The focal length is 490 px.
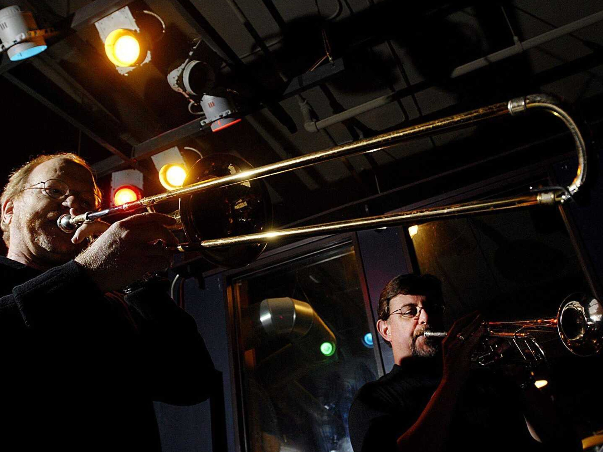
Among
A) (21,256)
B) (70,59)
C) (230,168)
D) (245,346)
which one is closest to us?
(21,256)

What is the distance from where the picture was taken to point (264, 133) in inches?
167

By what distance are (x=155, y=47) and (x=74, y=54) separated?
0.65m

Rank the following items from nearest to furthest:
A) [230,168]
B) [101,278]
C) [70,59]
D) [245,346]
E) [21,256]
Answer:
1. [101,278]
2. [21,256]
3. [230,168]
4. [70,59]
5. [245,346]

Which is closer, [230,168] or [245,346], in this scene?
[230,168]

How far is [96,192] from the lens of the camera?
2.05m

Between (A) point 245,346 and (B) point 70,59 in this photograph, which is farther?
(A) point 245,346

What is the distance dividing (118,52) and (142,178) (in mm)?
1404

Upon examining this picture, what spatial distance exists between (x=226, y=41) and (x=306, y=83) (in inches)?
28.7

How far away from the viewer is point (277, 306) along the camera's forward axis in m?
4.67

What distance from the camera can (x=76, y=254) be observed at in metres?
1.90

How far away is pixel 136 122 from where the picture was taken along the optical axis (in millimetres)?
4052

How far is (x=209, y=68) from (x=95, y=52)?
96 cm

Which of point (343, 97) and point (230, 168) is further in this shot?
point (343, 97)

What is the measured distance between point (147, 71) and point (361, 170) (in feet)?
6.88

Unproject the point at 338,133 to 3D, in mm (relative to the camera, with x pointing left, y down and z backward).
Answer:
(-328, -808, -4278)

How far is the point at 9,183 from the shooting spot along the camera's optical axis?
86.3 inches

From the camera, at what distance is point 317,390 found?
13.8ft

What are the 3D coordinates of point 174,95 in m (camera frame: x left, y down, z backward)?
(1.04, -1.07, -3.99)

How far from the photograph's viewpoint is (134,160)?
4.09 metres

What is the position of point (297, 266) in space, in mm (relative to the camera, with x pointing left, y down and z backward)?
(39, 392, -4714)

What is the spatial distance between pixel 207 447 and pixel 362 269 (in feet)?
6.45

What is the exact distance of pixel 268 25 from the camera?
346cm
